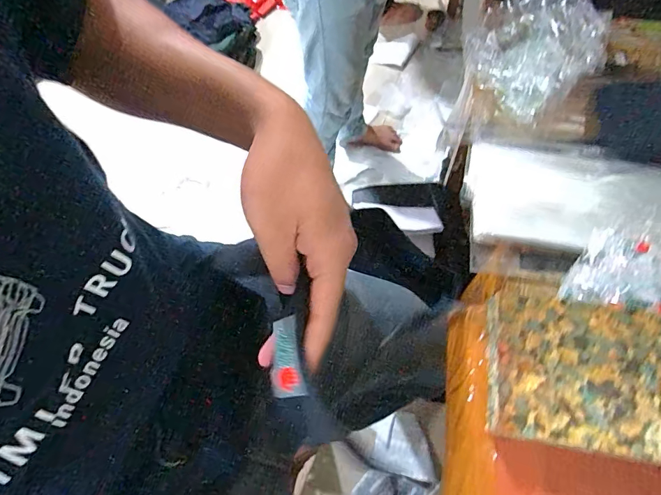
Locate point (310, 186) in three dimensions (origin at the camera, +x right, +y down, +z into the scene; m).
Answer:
(-0.013, -0.039, 0.269)

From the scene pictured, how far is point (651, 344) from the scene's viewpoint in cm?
32.1

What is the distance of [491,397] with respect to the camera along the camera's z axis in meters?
0.325

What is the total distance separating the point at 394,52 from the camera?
5.285ft

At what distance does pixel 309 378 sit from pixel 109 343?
0.132 m

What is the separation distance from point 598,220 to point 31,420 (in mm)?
559

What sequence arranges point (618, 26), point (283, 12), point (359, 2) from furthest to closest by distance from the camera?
1. point (283, 12)
2. point (359, 2)
3. point (618, 26)

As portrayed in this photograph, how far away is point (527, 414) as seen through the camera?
30.5 centimetres

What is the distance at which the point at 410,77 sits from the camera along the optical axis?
1586 millimetres

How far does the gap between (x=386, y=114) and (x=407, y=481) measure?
1173mm

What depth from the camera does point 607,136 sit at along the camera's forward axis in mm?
584

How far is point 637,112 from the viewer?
1.848 ft

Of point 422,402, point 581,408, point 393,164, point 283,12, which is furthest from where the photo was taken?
point 283,12

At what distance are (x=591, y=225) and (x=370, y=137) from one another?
1.034m

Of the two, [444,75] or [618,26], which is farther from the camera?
[444,75]

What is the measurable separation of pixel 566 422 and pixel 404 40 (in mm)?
1665

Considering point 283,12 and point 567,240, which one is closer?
point 567,240

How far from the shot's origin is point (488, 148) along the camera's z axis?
574 mm

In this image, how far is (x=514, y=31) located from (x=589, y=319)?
0.519 metres

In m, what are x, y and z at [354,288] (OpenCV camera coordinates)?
(0.030, 0.050, 0.522)

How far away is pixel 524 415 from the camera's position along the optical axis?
30.4 centimetres

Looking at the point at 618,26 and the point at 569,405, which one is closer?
the point at 569,405

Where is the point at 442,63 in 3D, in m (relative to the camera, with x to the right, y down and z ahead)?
(0.405, -0.670, 1.497)
